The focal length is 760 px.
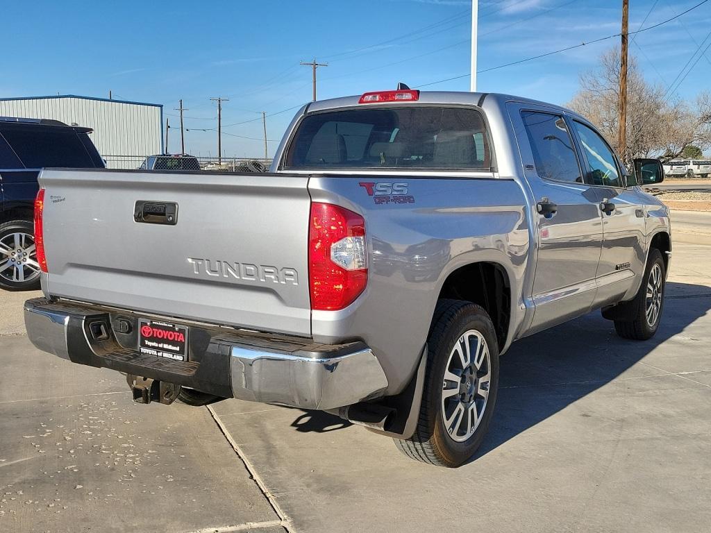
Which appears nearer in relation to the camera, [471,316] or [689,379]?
[471,316]

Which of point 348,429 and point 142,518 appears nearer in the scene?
point 142,518

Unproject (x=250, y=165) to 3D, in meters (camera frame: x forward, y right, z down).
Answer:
(8.31, -1.15, -1.11)

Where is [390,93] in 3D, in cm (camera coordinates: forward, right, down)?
(505, 23, -115)

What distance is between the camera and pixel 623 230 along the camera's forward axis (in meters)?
5.77

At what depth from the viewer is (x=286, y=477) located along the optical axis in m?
3.71

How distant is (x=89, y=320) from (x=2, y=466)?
0.91 m

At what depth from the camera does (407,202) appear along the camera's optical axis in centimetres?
334

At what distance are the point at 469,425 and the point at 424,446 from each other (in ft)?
1.17

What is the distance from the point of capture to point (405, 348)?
3330 millimetres

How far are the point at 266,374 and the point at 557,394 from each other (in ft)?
9.17

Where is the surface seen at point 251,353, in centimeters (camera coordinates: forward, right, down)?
(305, -42, 35)

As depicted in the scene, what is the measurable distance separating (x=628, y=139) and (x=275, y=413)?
44835mm

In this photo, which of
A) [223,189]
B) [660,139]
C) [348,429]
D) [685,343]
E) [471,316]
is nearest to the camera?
[223,189]

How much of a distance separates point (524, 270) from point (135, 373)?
219 centimetres

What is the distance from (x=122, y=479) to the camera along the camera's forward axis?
364 centimetres

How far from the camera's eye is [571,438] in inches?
171

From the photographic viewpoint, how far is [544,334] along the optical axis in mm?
7031

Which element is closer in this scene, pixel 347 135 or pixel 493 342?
pixel 493 342

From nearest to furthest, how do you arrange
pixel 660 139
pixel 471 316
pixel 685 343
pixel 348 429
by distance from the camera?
1. pixel 471 316
2. pixel 348 429
3. pixel 685 343
4. pixel 660 139

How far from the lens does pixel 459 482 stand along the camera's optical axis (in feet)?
12.2

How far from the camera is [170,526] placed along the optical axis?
125 inches

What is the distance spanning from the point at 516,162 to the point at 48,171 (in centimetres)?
258
